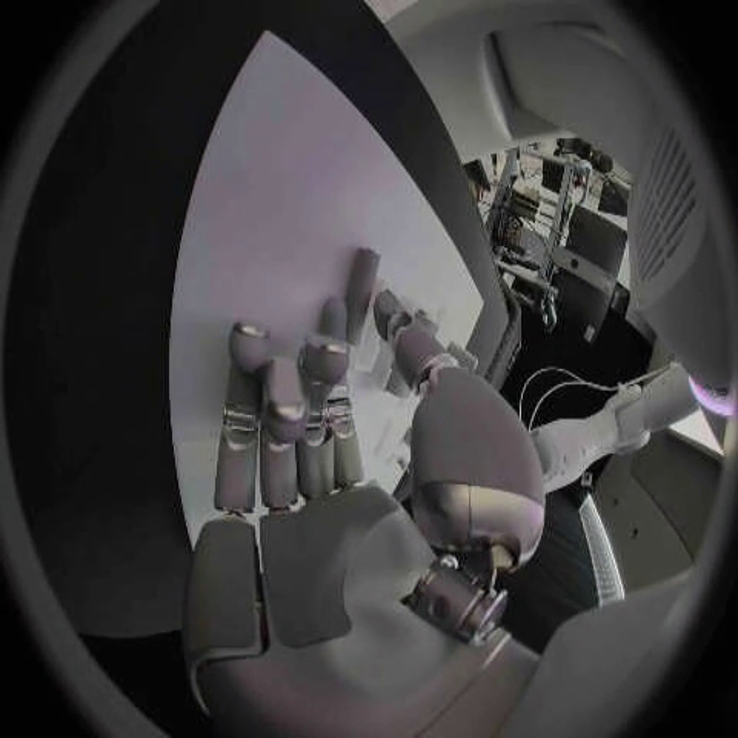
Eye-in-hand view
> For this image, determine the depth of the spot at pixel x=212, y=265. Reply in plain English.
74 mm, roughly.
> How far is the spot at pixel x=212, y=265 to the spot at pixel x=308, y=306? Reply in plain English.
Roughly 55 mm in a straight line.
> What's the depth to the spot at pixel x=308, y=306? Reply in plain English.
Around 115 mm.
> Estimate the camera's range to the spot at pixel x=378, y=466. Reply in plain English.
295 mm, roughly.
> Please report the distance between the lens and the spot at pixel x=365, y=163. Reply in plain English.
That's 97 mm.
> Could you estimate how far the spot at pixel x=226, y=259 is from the camera? Reply in plain English.
Approximately 77 mm.
> Need the farther of the spot at pixel x=262, y=200 and the spot at pixel x=486, y=292 from the camera. Reply in plain English.
It's the spot at pixel x=486, y=292.
